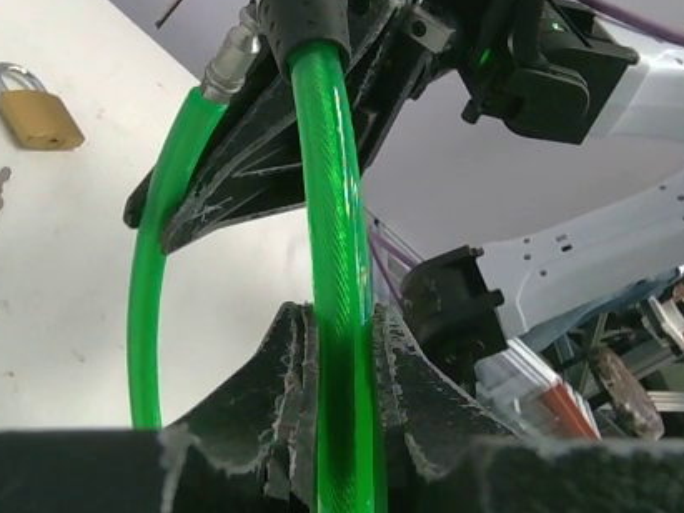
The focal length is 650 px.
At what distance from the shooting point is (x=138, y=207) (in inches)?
9.27

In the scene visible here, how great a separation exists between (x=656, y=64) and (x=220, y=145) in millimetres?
254

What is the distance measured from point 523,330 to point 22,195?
0.36m

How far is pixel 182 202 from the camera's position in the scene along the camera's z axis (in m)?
0.23

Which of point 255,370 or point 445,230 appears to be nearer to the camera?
point 255,370

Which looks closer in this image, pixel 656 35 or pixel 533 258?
pixel 656 35

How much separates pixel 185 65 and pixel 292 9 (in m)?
0.62

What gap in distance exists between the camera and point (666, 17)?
0.68m

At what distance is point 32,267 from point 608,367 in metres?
1.98

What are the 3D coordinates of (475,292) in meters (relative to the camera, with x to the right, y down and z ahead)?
(0.100, 0.027, 0.491)

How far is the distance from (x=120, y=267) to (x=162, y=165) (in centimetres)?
23.2

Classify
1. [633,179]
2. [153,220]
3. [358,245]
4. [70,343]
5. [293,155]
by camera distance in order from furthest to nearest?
[633,179] > [70,343] > [293,155] > [153,220] > [358,245]

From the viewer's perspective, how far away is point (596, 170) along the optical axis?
0.80 meters

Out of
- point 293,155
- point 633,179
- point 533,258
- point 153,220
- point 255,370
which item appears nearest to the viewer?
point 255,370

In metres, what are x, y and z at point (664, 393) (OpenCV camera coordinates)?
(1.423, 0.605, 2.856)

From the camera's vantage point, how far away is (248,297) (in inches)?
20.67

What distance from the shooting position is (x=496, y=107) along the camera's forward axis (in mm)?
347

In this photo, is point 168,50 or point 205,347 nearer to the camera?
point 205,347

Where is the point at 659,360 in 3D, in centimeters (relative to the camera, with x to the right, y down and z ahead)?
(127.9, 41.8, 260.6)

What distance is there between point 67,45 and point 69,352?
0.980ft

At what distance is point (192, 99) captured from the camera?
212 mm

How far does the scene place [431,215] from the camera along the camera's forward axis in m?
0.84

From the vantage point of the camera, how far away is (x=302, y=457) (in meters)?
0.08
